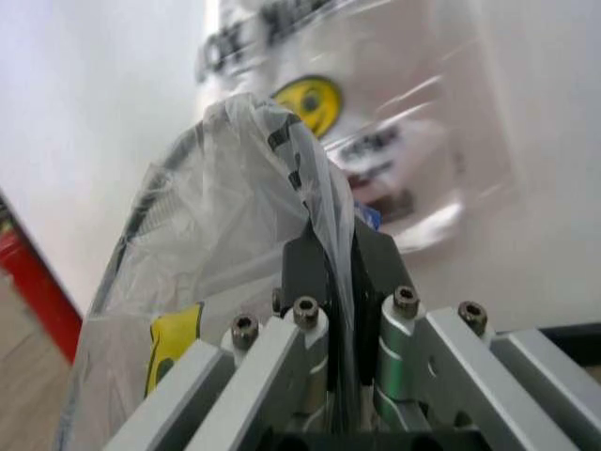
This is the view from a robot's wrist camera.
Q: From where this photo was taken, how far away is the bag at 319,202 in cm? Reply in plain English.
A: Close to 11.8 cm.
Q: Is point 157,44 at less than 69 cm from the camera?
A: Yes
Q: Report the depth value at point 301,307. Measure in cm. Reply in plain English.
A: 8.8 cm from the camera.
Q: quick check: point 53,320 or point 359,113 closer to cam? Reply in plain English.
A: Point 359,113 is closer.
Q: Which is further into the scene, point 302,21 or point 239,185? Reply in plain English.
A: Point 302,21 is deeper.
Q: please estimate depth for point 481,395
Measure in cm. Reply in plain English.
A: Maybe 6.0 cm.
